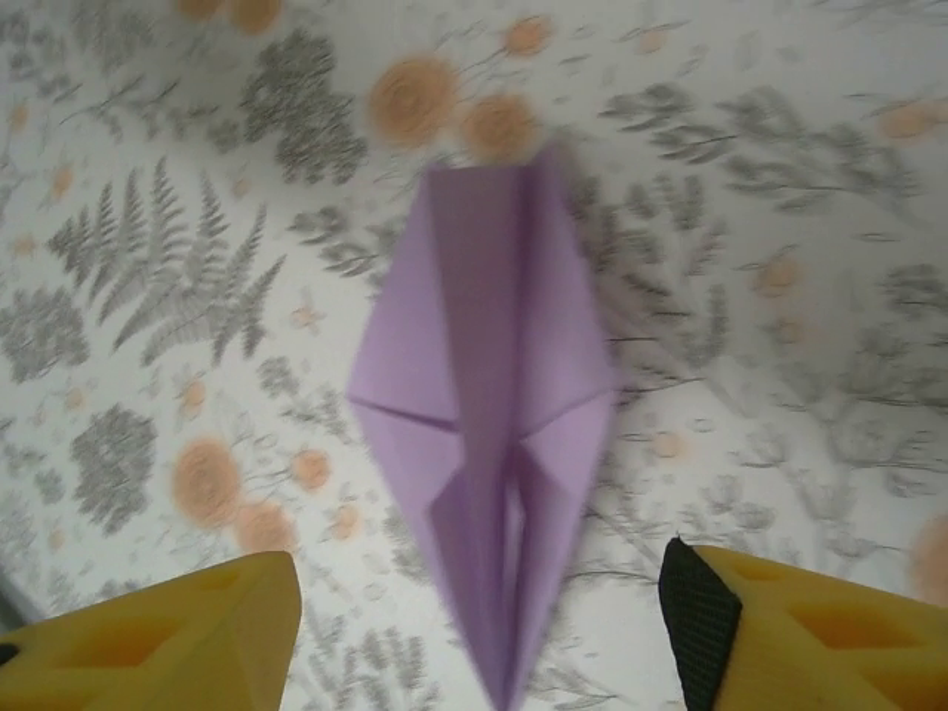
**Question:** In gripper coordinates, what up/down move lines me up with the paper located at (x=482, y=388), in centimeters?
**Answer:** 2.2 centimeters down.

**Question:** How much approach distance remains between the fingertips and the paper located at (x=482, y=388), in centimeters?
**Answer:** 10.5 centimeters.

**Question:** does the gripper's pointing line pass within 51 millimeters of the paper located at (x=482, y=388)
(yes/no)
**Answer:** Yes.

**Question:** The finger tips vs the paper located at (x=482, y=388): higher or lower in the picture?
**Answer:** Lower.

